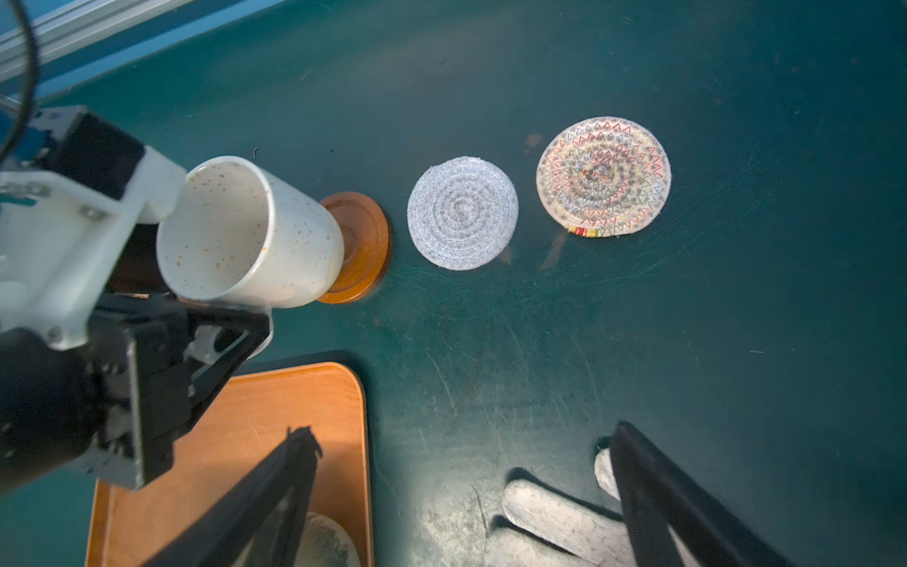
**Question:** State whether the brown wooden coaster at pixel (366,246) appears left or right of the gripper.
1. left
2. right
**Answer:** 1.

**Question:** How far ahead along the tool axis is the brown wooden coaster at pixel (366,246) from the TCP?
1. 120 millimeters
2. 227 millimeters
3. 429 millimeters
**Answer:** 2.

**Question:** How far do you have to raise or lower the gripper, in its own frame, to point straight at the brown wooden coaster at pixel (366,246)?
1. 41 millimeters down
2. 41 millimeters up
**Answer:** 1.

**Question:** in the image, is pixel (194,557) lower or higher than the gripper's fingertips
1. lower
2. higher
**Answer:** 1.

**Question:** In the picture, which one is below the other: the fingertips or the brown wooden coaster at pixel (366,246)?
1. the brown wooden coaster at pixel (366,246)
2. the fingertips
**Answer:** 2.

